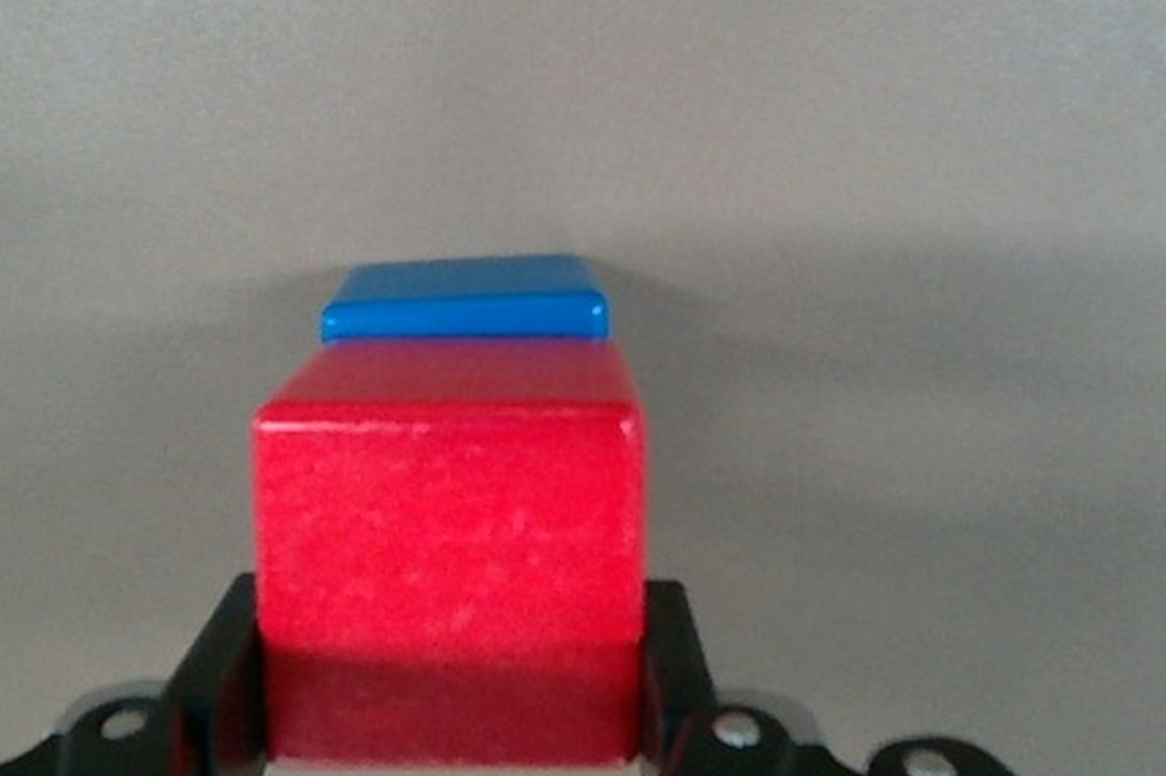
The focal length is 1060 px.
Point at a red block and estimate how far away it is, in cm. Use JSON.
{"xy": [449, 482], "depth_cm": 13.4}
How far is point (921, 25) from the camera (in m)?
0.224
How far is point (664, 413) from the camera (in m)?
0.235
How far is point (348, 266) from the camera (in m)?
0.228
